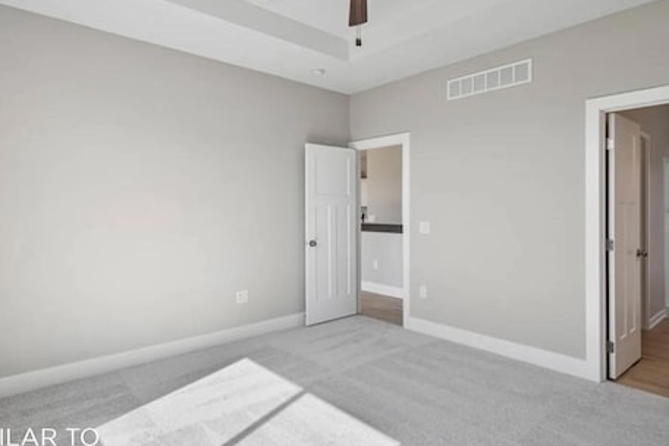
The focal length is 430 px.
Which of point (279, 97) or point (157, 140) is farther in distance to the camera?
point (279, 97)

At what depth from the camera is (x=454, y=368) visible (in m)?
3.49

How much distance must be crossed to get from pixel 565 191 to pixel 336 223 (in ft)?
7.94

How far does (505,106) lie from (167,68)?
9.81ft

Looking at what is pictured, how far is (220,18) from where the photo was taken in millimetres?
3130

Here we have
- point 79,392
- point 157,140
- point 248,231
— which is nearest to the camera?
point 79,392

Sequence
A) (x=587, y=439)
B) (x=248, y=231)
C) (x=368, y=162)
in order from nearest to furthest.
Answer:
1. (x=587, y=439)
2. (x=248, y=231)
3. (x=368, y=162)

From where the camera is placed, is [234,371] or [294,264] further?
[294,264]

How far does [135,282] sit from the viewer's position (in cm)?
356

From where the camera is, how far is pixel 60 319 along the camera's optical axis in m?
3.19

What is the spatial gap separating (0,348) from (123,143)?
5.57ft

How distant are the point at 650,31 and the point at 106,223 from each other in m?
4.25

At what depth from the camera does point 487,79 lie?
3.84m

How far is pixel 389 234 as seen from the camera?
645 cm

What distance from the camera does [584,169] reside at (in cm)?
328

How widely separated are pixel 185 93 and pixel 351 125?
2.12 metres

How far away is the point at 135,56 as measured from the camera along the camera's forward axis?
349cm

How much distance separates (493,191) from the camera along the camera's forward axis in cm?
385

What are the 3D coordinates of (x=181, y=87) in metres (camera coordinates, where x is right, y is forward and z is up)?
(-1.38, 3.77, 1.23)

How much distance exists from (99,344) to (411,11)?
3.67 metres

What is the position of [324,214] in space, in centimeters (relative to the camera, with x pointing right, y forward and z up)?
(-11, 486, 10)

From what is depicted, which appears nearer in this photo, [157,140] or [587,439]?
[587,439]

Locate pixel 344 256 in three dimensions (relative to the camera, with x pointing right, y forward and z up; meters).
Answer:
(0.11, 5.08, -0.38)
